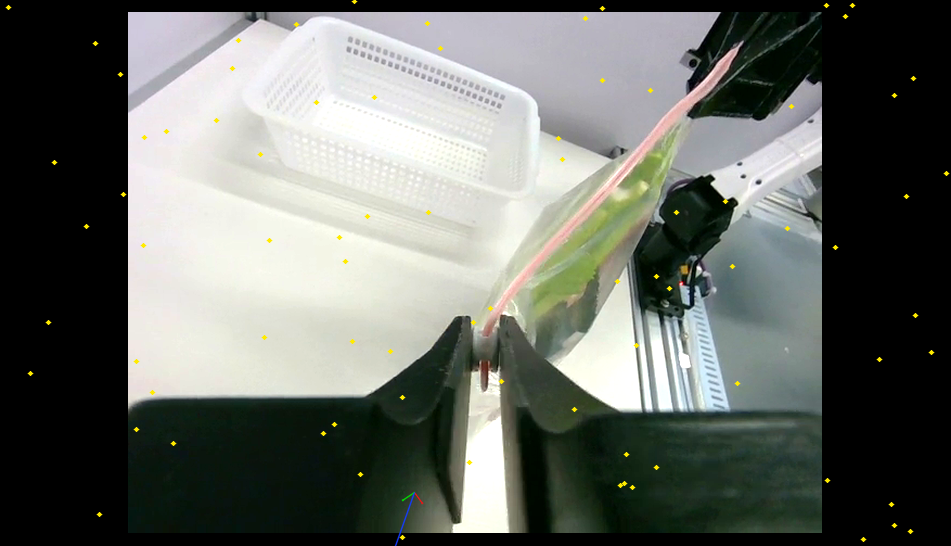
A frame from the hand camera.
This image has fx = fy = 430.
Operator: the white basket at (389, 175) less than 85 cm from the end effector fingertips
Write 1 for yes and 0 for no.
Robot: 1
